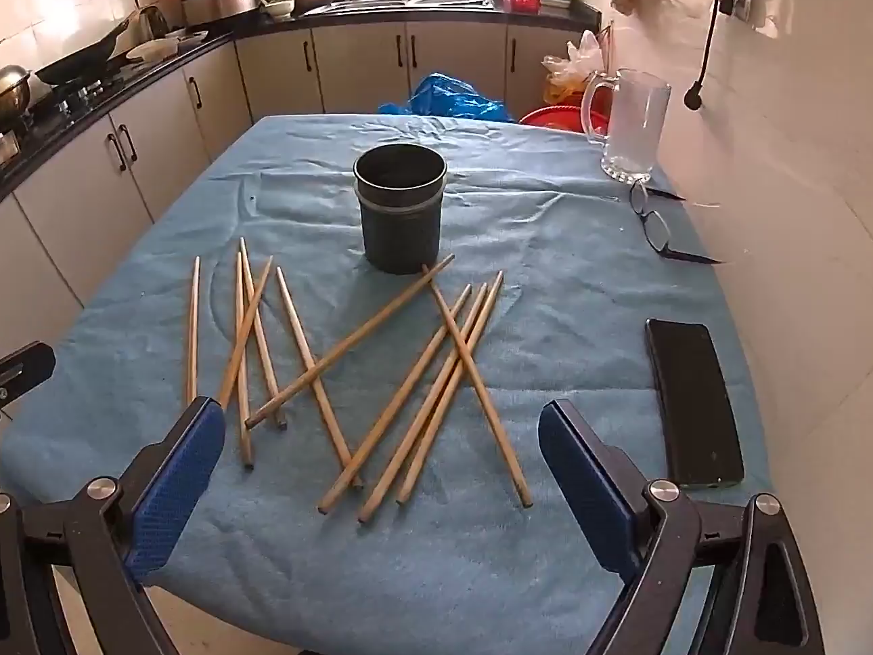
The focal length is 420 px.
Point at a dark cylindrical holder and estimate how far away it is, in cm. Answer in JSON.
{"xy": [413, 194], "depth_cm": 33.2}
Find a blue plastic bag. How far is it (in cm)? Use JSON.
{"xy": [440, 97], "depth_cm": 95.4}
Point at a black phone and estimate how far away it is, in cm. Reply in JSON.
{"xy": [695, 408], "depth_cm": 25.5}
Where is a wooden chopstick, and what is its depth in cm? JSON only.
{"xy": [409, 292], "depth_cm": 36.3}
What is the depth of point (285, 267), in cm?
41.6
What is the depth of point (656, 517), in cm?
6.0
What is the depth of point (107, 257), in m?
1.026
